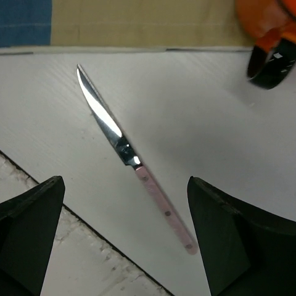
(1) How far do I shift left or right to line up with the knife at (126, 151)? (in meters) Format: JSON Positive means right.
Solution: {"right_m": 0.002}
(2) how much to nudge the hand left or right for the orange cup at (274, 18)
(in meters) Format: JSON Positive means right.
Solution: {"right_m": 0.090}
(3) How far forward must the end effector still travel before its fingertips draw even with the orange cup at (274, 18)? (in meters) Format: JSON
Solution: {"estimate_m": 0.072}
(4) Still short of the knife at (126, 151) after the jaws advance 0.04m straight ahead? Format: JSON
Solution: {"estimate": true}
